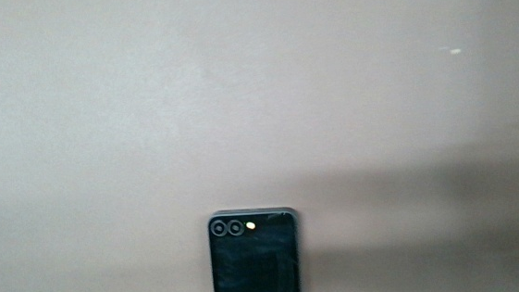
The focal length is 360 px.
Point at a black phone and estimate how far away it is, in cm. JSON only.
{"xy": [254, 264], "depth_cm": 28.9}
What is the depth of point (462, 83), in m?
0.27
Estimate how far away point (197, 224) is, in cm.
30.2
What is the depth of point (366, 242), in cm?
29.2
